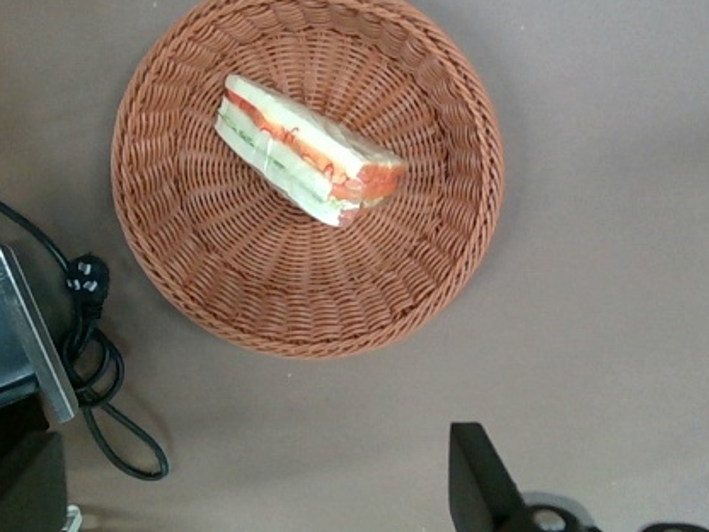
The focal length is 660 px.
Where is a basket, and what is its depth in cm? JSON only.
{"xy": [271, 280], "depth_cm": 54.9}
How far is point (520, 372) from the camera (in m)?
0.594
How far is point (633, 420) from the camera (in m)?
0.604
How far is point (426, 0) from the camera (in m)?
0.516
